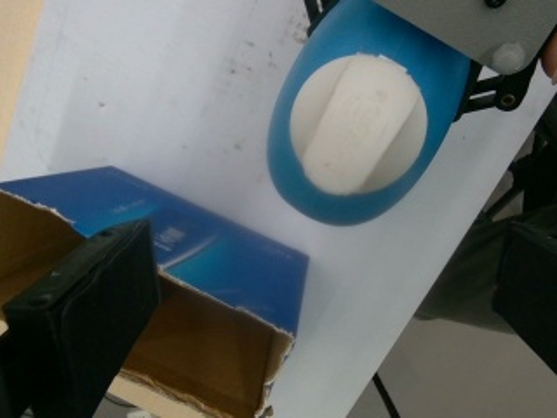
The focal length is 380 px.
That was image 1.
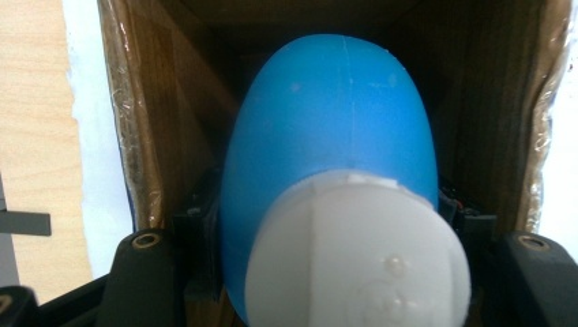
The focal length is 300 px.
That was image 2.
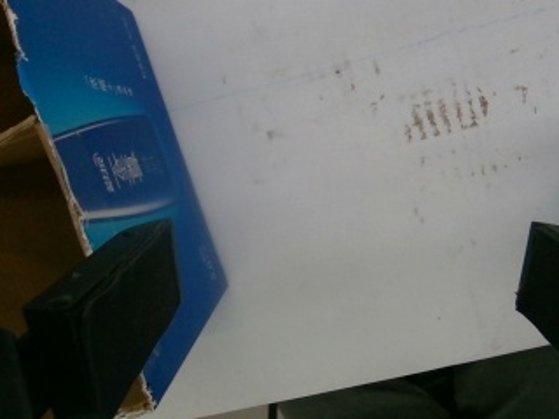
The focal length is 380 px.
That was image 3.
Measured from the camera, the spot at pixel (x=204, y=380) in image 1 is 32 cm away.
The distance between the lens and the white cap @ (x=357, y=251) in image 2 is 5 cm.
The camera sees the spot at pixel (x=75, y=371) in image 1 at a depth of 6 cm.
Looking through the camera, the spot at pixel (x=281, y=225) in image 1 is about 42 cm away.
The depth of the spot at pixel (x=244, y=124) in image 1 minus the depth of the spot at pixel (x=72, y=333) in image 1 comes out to 33 cm.
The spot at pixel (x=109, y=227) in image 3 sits 20 cm from the camera.
